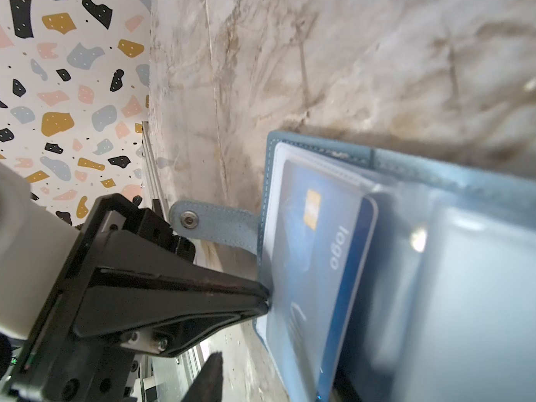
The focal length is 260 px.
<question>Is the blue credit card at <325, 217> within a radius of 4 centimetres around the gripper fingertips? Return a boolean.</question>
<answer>False</answer>
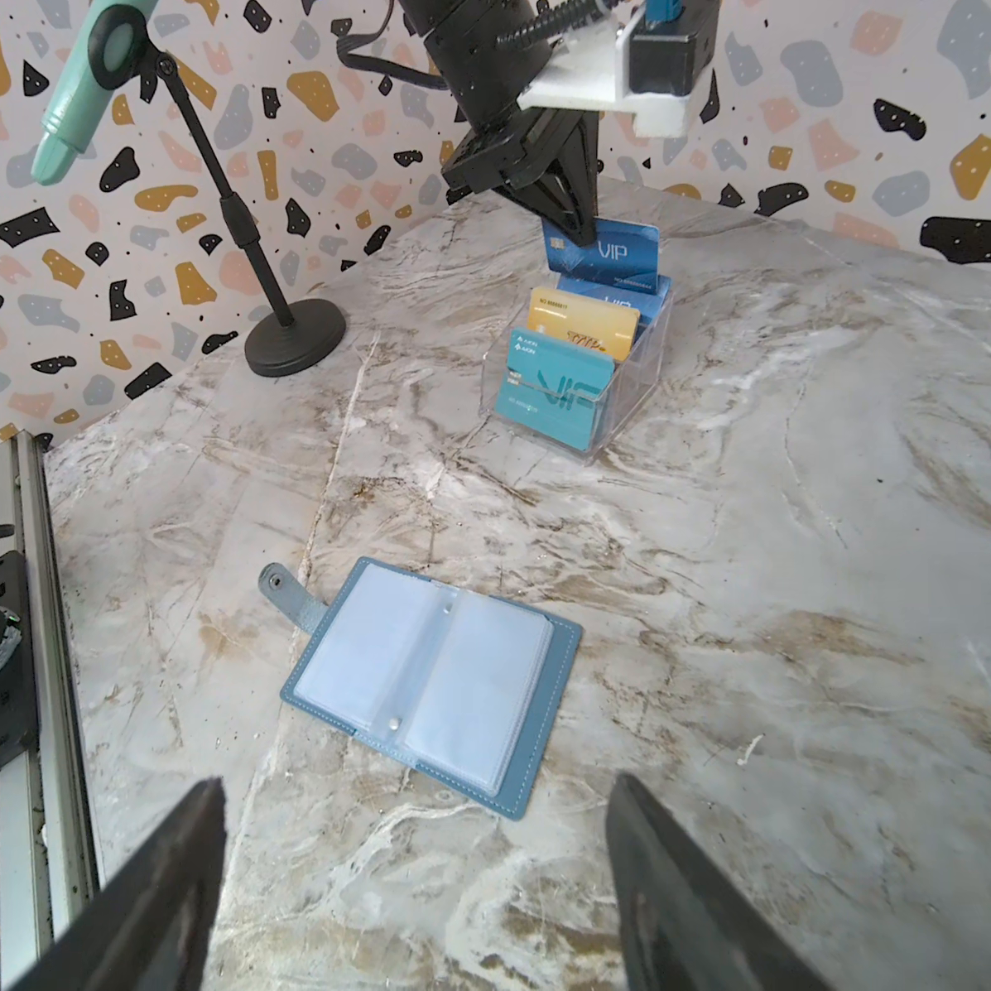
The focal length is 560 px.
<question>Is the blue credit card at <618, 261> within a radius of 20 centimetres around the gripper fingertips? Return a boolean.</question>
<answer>False</answer>
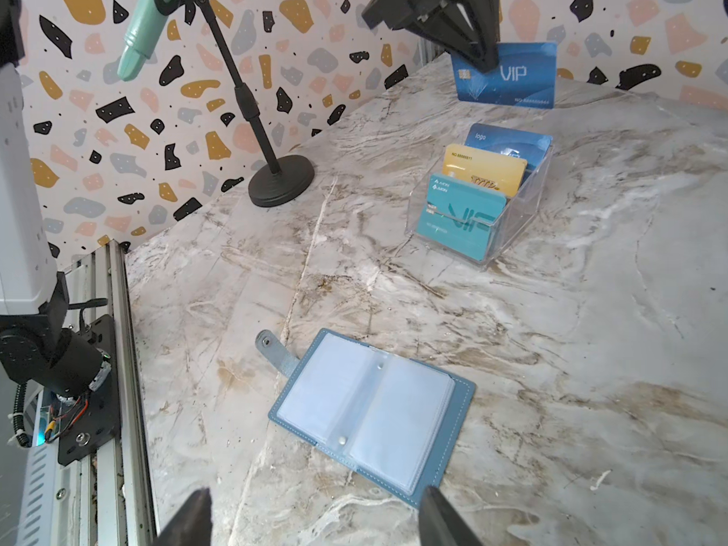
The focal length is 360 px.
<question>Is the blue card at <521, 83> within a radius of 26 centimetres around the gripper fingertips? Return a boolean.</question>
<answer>False</answer>
